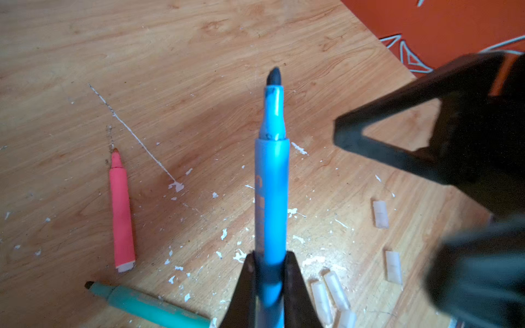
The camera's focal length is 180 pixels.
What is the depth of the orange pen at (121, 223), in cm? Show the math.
Actual size ≈ 12.2 cm
Edge pixels: (114, 149), (126, 271)
Size in pixels = sqrt((126 - 114)^2 + (271 - 149)^2) = 123 px
Distance from the camera = focal length * actual size / size in pixels = 180 * 12.2 / 123 = 17.9 cm
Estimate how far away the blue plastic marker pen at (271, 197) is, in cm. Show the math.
Actual size ≈ 1.4 cm
Edge pixels: (255, 197), (287, 197)
Size in pixels = 287 - 255 = 32 px
Distance from the camera = focal length * actual size / size in pixels = 180 * 1.4 / 32 = 7.9 cm
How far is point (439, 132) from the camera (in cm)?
10.7
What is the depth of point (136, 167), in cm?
21.8
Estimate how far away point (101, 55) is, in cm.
25.8
